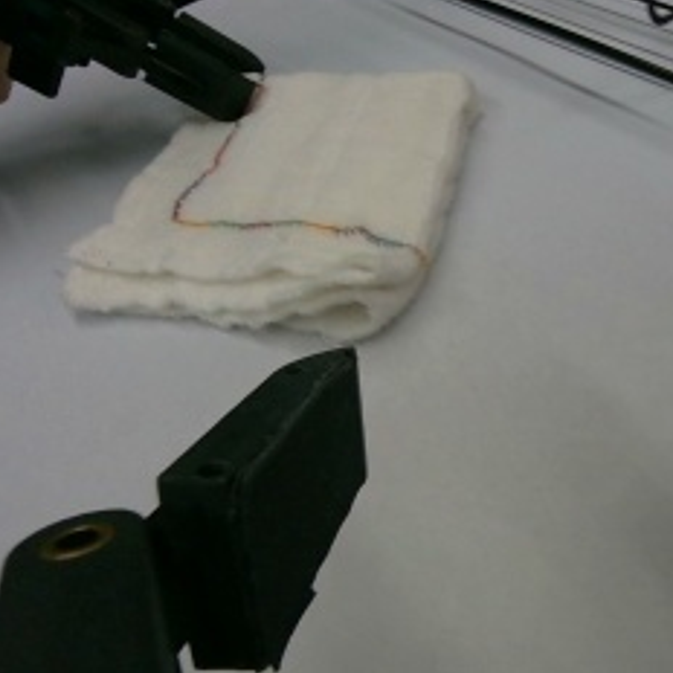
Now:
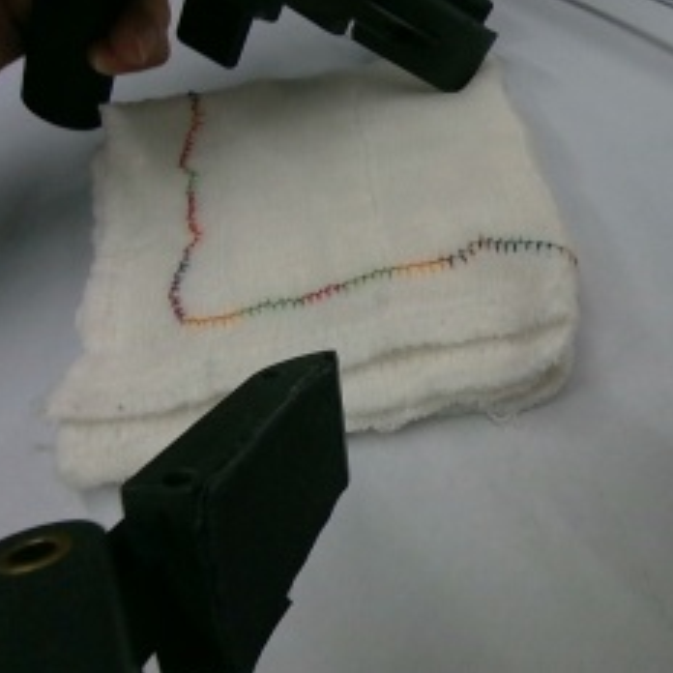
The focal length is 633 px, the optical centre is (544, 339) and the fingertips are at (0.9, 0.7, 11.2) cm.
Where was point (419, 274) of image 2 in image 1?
[315, 232]
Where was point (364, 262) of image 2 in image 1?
[290, 213]
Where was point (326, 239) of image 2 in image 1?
[278, 191]
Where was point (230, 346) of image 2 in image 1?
[189, 244]
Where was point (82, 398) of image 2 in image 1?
[91, 251]
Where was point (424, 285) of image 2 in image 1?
[314, 241]
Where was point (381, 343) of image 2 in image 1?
[268, 267]
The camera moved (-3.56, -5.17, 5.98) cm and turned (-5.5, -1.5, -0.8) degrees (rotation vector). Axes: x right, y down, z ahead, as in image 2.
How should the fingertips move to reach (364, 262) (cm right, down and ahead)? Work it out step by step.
Same point in image 1: (290, 213)
Lens distortion: small
Without the rotation = (290, 213) rotated by (5.5, 1.5, 0.8) degrees = (305, 147)
Disparity in y = 147 - 262 = -115 px
Pixels from centre = 147 - 339 = -192 px
Depth = (focal length * move down - pixels from centre * move ahead) / disparity = (633 * (-5.17) - (-192) * 5.98) / (-115) = (-3272.61 - (-1148.16)) / (-115) = -2124.45 / (-115) = 18.5 cm
Right of the camera = (x - centre x) * depth / focal length = (364 - 544) * 18.5 / 633 = -5.3 cm
Down from the camera = (y - centre y) * depth / focal length = (262 - 339) * 18.5 / 633 = -2.3 cm
From the fingertips = (right, down, depth) - fingertips = (-5.3, -2.3, 18.5) - (0.9, 0.7, 11.2) = (-6.2, -3.0, 7.3) cm
Between the fingers? no
